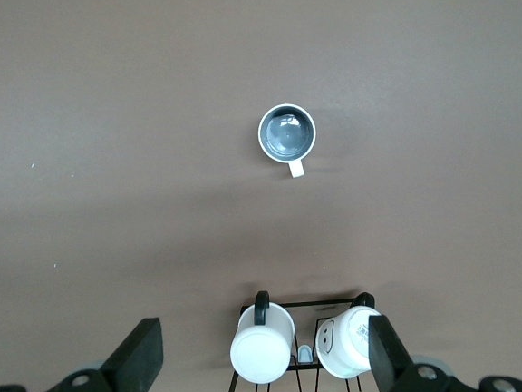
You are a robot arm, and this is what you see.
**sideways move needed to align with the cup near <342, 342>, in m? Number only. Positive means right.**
+0.089

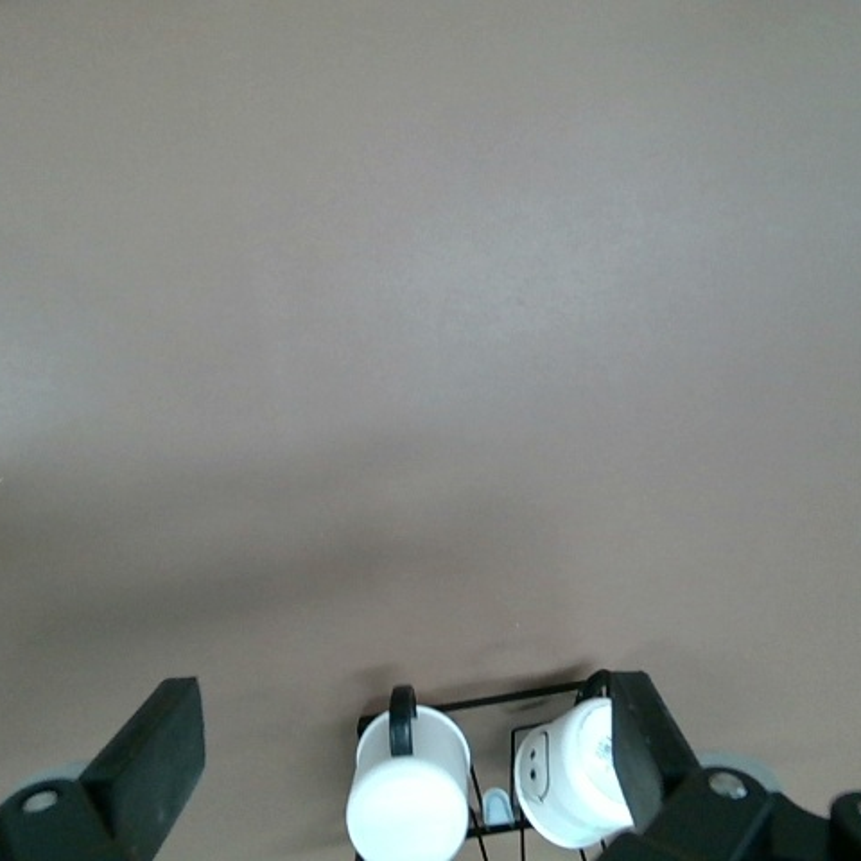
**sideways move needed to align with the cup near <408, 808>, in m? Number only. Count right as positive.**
-0.020

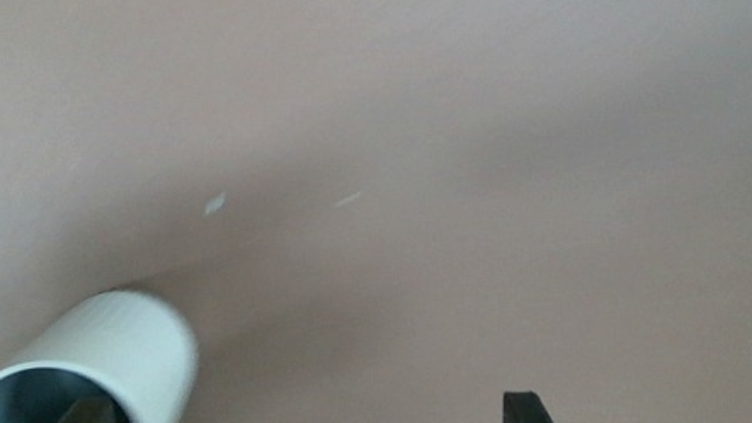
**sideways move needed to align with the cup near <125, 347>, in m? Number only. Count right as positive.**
-0.091

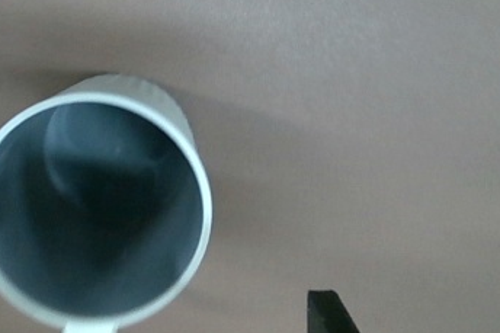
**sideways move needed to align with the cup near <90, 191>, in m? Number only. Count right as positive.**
-0.033

